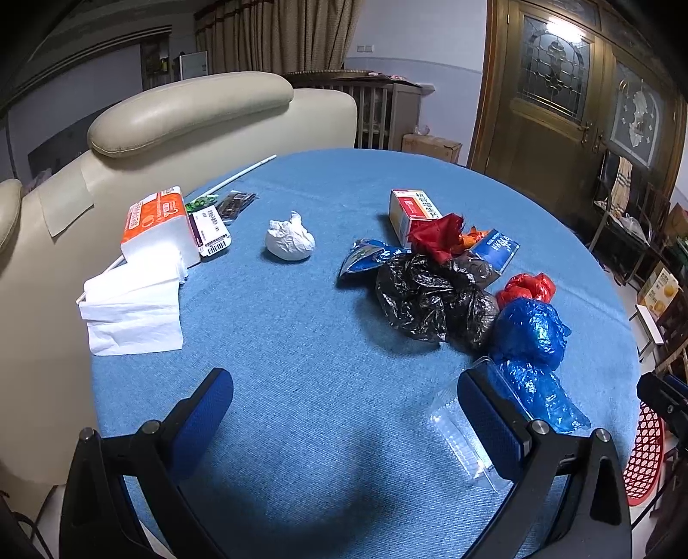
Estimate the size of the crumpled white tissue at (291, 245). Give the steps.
Physical span ≈ 4.8 cm
Opposite edges: (281, 221), (298, 261)
Span in the image = √((298 - 281)² + (261 - 221)²) = 43 px
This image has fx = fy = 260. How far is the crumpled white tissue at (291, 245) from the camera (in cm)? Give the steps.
Distance = focal length × physical span / span in the image = 260 × 4.8 / 43 = 29.0 cm
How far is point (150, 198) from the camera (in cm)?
28.9
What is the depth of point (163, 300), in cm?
21.7
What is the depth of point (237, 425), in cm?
16.7
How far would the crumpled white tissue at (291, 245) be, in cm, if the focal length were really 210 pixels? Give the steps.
Distance = focal length × physical span / span in the image = 210 × 4.8 / 43 = 23.4 cm
